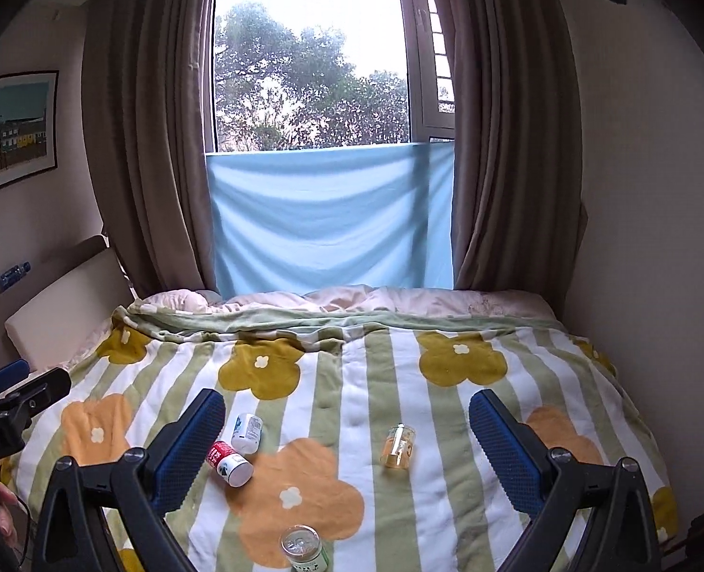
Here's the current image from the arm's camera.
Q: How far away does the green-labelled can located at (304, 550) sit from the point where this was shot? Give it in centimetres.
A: 27.9 centimetres.
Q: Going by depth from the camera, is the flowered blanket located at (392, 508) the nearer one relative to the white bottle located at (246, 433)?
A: Yep.
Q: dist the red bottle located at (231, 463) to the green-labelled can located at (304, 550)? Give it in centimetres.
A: 24.1 centimetres.
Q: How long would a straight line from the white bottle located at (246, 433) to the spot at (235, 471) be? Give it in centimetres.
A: 9.5 centimetres.
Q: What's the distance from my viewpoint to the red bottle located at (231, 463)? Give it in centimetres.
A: 45.0 centimetres.
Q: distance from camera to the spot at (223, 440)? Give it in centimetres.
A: 55.4 centimetres.
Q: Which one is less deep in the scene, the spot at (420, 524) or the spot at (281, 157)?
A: The spot at (420, 524).
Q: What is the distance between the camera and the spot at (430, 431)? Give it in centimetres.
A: 57.8 centimetres.
